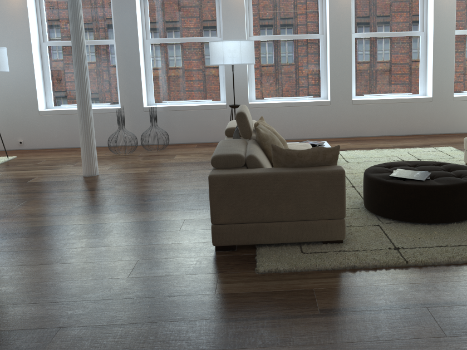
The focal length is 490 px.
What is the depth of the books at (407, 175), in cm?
427.7
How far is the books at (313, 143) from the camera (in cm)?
687.3
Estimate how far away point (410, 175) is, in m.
4.284
